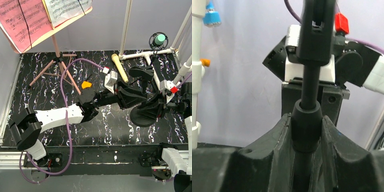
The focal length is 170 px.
Along the camera's viewing axis, the black pole at (310, 92) is 111 millimetres out.
Seen from the camera, the surface at (373, 102) lies at a depth of 615 millimetres.
The surface at (201, 117) lies at roughly 612 millimetres from the camera.
The distance between the lens and the surface at (266, 128) is 635 millimetres.
